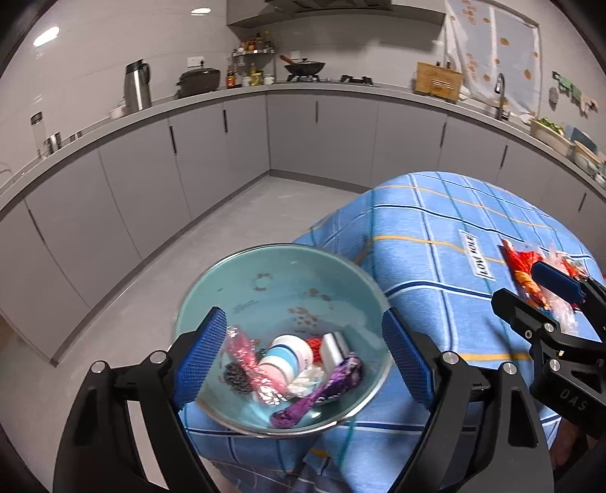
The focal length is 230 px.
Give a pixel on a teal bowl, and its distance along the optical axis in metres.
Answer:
[273,273], 0.312 metres

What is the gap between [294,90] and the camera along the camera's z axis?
4.334ft

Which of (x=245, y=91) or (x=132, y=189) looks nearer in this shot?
(x=132, y=189)

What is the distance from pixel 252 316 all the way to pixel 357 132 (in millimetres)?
1382

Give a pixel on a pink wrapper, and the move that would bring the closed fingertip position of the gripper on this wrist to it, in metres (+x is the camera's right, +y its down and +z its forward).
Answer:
(242, 353), offset (-0.082, 0.107, 0.159)

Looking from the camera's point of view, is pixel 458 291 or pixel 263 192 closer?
pixel 458 291

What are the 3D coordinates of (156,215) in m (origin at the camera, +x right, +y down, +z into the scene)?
(-0.744, -0.169, 1.014)

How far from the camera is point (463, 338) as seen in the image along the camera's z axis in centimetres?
15.7

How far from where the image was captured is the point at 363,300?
0.831 feet

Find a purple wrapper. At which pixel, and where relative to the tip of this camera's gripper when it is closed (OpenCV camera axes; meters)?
(326, 391), offset (0.029, 0.145, 0.126)

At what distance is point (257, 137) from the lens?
4.995 ft

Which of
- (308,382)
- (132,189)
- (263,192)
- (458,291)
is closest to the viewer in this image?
(458,291)

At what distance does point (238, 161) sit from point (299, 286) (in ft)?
4.49

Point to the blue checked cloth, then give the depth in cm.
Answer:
(436, 228), 29.1 cm

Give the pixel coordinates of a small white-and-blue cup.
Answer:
(288, 357)

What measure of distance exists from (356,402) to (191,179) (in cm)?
129.6

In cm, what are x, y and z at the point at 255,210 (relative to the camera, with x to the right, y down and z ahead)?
(-30.9, -25.4, 148.8)

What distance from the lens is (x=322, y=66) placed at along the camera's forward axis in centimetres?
137.1

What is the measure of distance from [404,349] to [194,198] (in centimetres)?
136.3

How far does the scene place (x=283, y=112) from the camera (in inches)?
57.44

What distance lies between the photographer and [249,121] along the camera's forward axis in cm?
139.2

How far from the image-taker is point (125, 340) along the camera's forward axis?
74.1 centimetres
